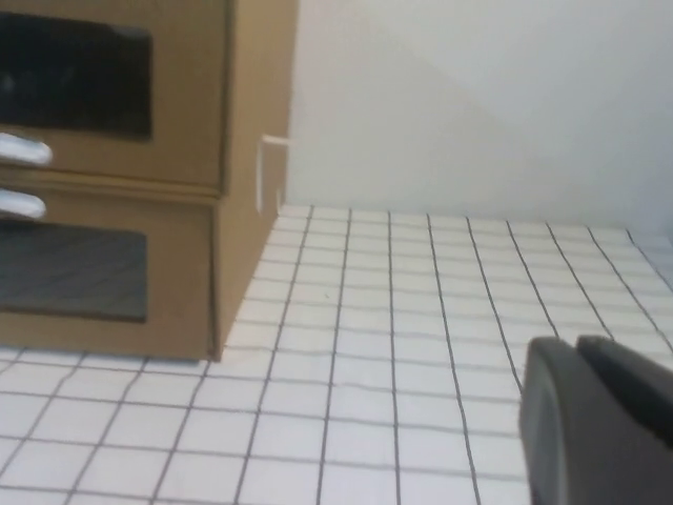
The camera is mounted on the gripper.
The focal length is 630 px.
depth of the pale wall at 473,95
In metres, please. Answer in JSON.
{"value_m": 0.696}

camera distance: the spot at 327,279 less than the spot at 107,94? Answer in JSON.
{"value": false}

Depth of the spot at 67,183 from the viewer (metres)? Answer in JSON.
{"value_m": 0.433}

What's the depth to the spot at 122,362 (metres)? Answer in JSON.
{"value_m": 0.480}

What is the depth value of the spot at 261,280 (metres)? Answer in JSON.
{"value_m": 0.599}

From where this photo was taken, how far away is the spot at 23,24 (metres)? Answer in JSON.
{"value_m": 0.394}

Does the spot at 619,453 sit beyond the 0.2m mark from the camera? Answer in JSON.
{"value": false}

